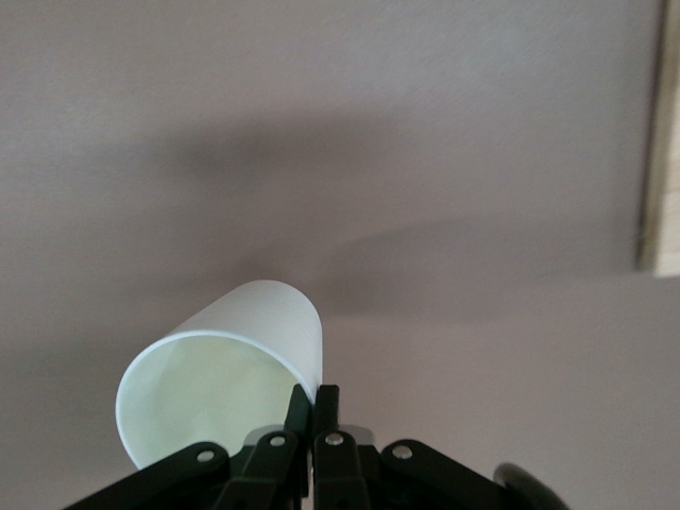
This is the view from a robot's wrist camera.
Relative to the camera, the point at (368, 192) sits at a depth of 10.1 inches.
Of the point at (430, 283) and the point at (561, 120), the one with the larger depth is the point at (430, 283).
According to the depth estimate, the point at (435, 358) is 11.6 inches from the camera.
